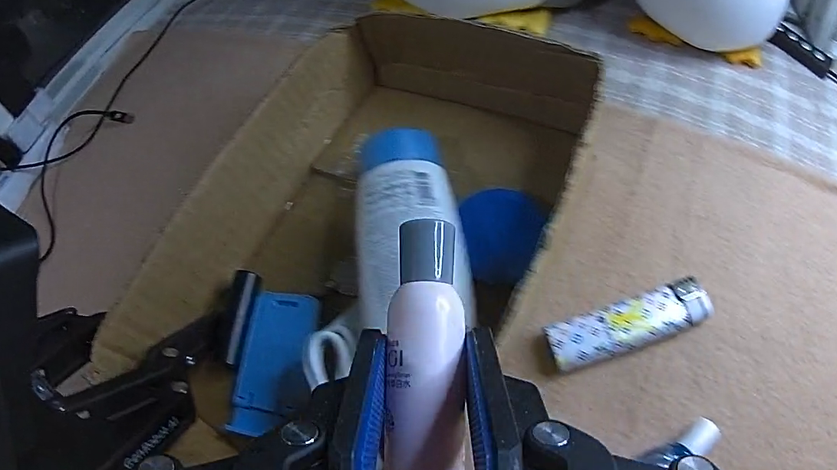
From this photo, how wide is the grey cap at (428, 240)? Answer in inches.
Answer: About 0.6 in across.
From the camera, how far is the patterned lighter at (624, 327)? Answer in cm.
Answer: 19.8 cm.
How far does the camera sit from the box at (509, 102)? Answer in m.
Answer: 0.275 m.
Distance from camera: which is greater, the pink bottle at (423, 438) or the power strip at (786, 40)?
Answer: Probably the power strip.
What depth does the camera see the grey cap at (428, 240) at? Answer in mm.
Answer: Estimated at 124 mm.
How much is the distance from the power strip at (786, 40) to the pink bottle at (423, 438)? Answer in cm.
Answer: Roughly 38.6 cm.
